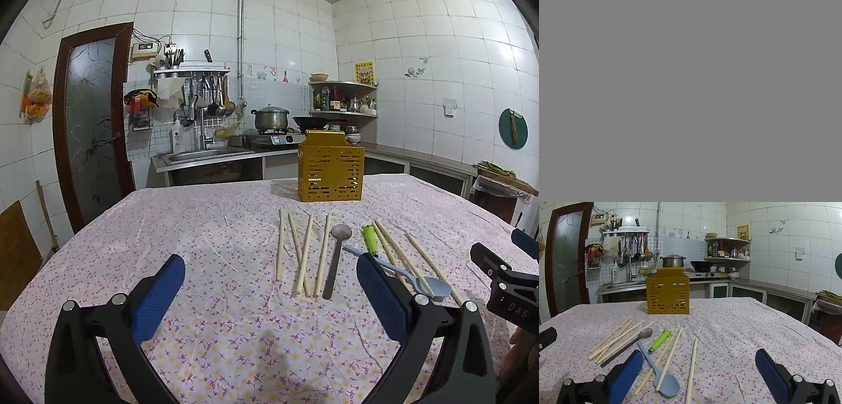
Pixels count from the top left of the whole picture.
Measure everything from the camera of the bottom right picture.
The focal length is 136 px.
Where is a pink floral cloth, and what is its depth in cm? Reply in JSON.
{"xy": [753, 333], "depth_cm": 33.7}
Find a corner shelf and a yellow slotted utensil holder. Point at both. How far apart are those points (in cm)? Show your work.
Corner shelf: at (726, 249), depth ≈ 202.3 cm
Yellow slotted utensil holder: at (668, 294), depth ≈ 45.7 cm
Gap across the image ≈ 109.4 cm
Depth gap = 202.3 - 45.7 = 156.6 cm
Distance = √(gap across the image² + depth gap²) = √(109.4² + 156.6²) = 191.0 cm
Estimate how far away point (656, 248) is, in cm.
157.7
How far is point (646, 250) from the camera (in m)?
1.451
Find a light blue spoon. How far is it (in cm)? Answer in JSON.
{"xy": [659, 372], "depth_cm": 19.5}
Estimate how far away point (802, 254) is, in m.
1.287
